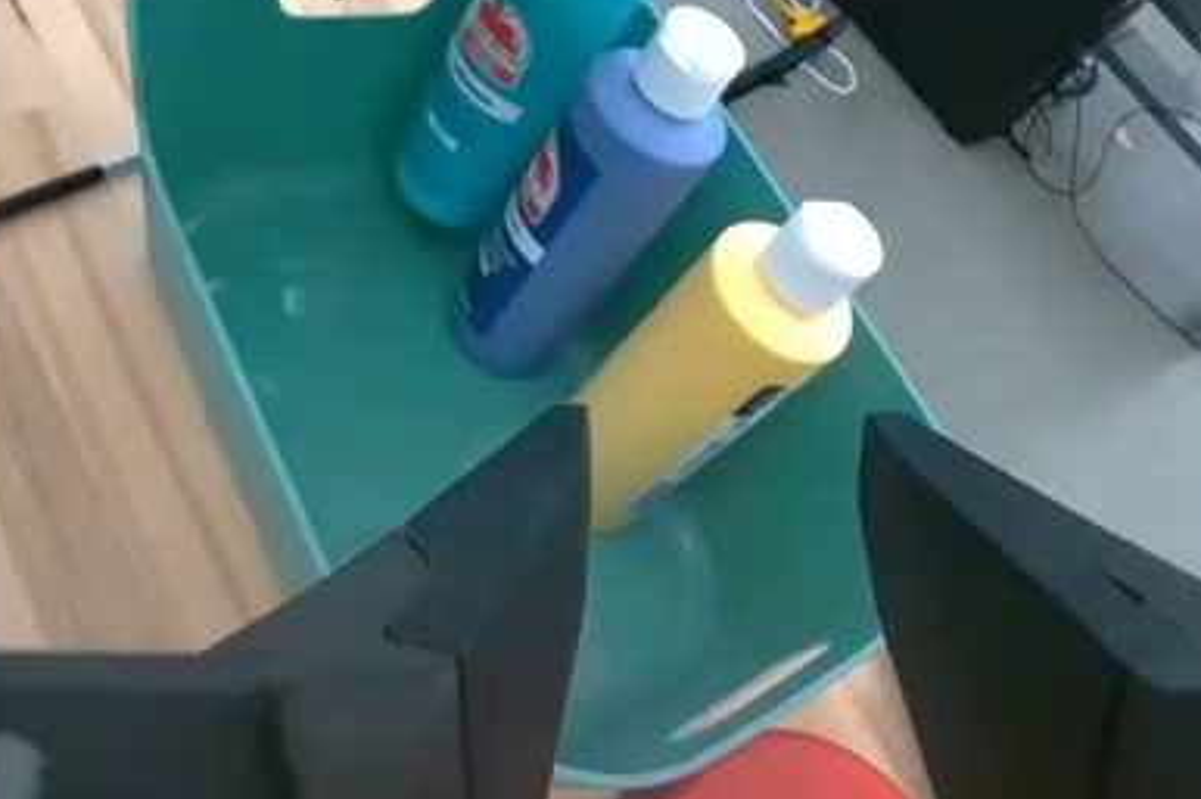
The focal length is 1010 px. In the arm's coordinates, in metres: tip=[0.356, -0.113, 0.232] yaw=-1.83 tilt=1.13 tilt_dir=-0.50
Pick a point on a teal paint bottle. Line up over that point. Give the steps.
Teal paint bottle: pixel (471, 97)
Going straight down, the gripper lands: below the image
Offset right in the image ≈ -0.008 m
Offset up in the image ≈ 0.229 m
Image right, in the arm's axes = (cos(yaw), sin(yaw)) = (cos(-1.83), sin(-1.83)) = (-0.256, -0.967)
Image up, in the arm's axes = (-sin(yaw), cos(yaw)) = (0.967, -0.256)
Move = offset right × image right + offset up × image up = -0.008 × (-0.256, -0.967) + 0.229 × (0.967, -0.256) = (0.223, -0.051) m
New position = tip + move = (0.356, -0.113) + (0.223, -0.051) = (0.579, -0.164) m
Distance to move = √(0.223² + (-0.051)²) = 0.229 m
Already lined up (within 0.02 m)? 0.229 ≥ 0.02, so no
